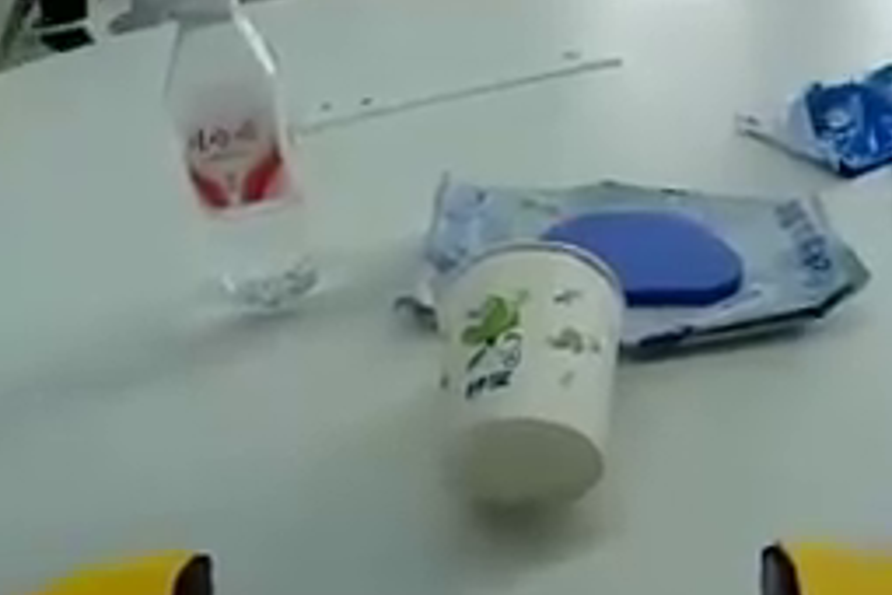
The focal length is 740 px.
Can you tell me whether the paper cup at (x=529, y=369) or the blue snack bag at (x=855, y=117) is closer to the camera?
[a] the blue snack bag [b] the paper cup
Answer: [b] the paper cup
how wide the paper cup at (x=529, y=369) is?
[a] 0.031 meters [b] 0.017 meters [c] 0.009 meters [d] 0.058 meters
Answer: [d] 0.058 meters
What depth does the camera see the white oval table at (x=43, y=418) at?
[a] 0.198 meters [b] 0.304 meters
Answer: [b] 0.304 meters
How long is the paper cup at (x=529, y=369) in reality?
[a] 0.095 meters [b] 0.049 meters
Answer: [a] 0.095 meters
How far off is the white oval table at (x=43, y=418) from the blue disc at (x=662, y=257)?
[a] 0.316 meters [b] 0.608 meters [c] 0.086 meters [d] 0.165 meters
Answer: [a] 0.316 meters
